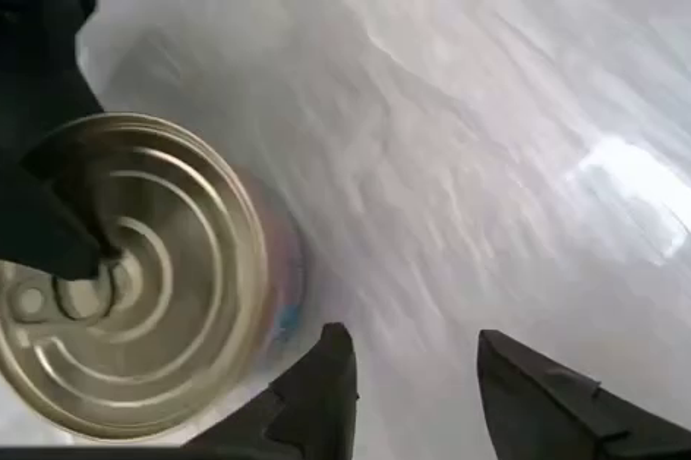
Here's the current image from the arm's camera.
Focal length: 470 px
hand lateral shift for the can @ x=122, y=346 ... Left by 7.8 cm.
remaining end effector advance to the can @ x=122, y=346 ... 1.4 cm.
